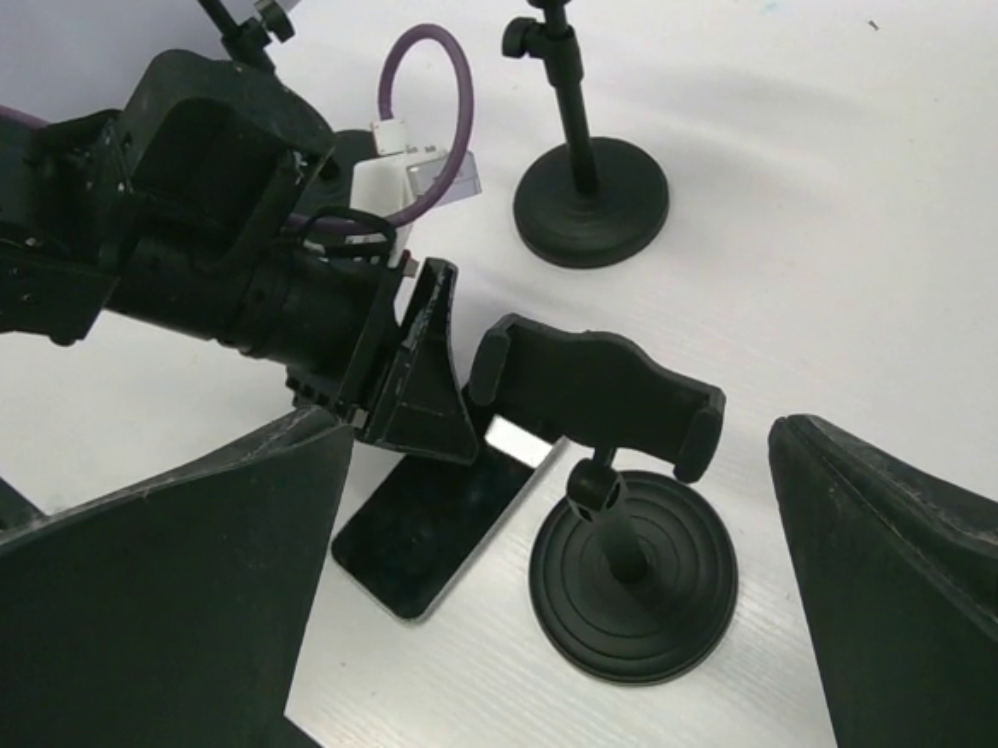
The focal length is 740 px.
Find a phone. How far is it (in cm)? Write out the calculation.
Position in the image: (440, 518)
Opposite edges: (368, 590), (493, 447)
Apparent size = sqrt((493 - 368)**2 + (590 - 447)**2) = 190 px
True size ~ 10.7 cm
Distance = focal length * true size / apparent size = 740 * 10.7 / 190 = 41.7 cm
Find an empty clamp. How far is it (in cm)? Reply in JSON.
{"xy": [593, 386], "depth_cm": 23.2}
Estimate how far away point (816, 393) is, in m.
0.439
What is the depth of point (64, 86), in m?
0.640
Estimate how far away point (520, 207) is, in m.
0.538
